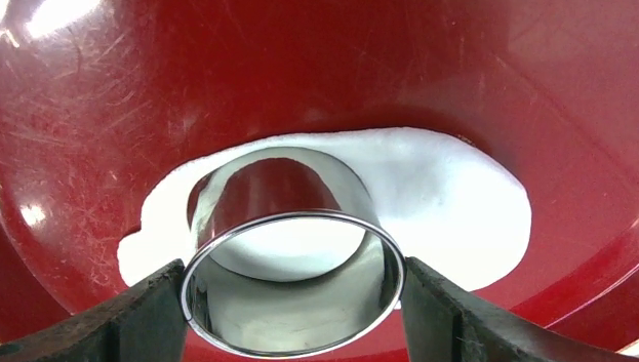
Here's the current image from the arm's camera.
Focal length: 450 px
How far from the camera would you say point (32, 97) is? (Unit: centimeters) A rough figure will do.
12 cm
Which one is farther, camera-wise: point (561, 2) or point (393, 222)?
Point (393, 222)
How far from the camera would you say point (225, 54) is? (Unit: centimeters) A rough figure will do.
12 cm
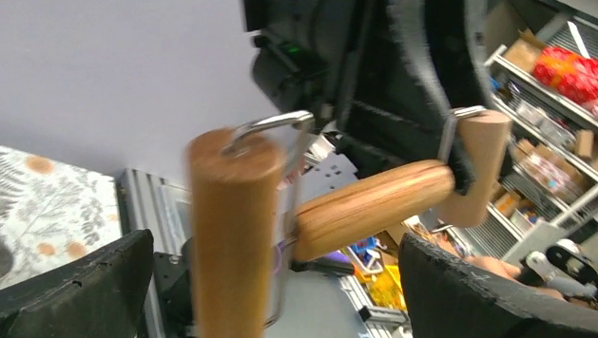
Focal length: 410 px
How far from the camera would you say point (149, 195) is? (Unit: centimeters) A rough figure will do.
75 cm
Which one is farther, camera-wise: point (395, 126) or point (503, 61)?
Point (503, 61)
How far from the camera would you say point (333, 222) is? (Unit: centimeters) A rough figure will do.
16 cm
